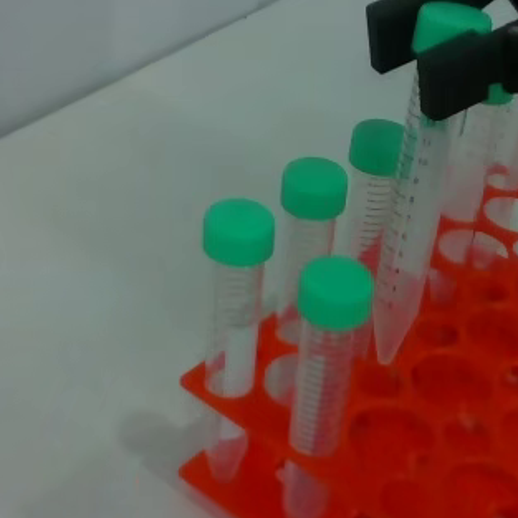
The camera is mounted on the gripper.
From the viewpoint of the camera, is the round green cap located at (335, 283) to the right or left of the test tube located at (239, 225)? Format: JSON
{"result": "right"}
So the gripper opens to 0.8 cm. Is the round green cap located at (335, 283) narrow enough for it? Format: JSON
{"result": false}
